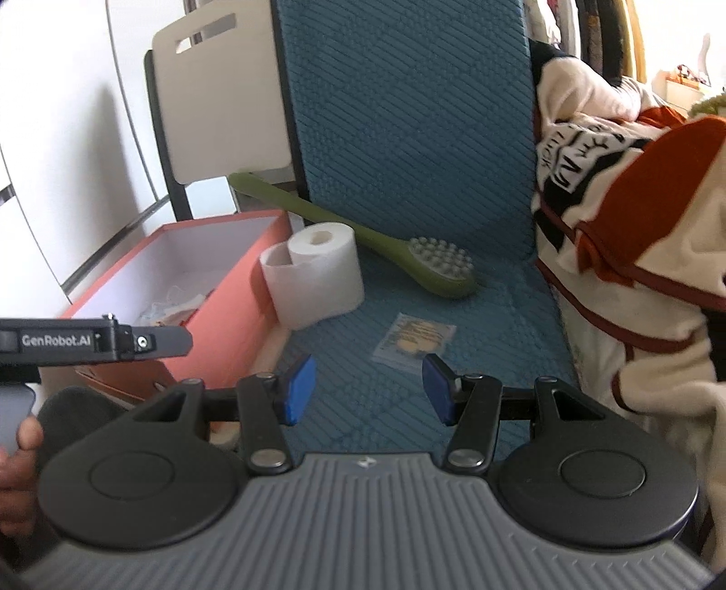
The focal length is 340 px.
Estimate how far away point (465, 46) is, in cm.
36.1
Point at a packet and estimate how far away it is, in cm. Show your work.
Position in the image: (415, 343)
Edges: (385, 334), (442, 352)
Size in the image = √((442 - 385)² + (352 - 334)²) = 60 px
Physical size ≈ 7.6 cm
Distance from the camera = focal length · physical size / size in the image = 340 · 7.6 / 60 = 43.1 cm
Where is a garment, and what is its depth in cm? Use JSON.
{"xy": [635, 254], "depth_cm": 22.3}
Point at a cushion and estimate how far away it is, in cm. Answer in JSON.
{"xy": [409, 136], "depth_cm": 44.8}
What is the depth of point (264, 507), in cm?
4.4
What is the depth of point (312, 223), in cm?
55.5
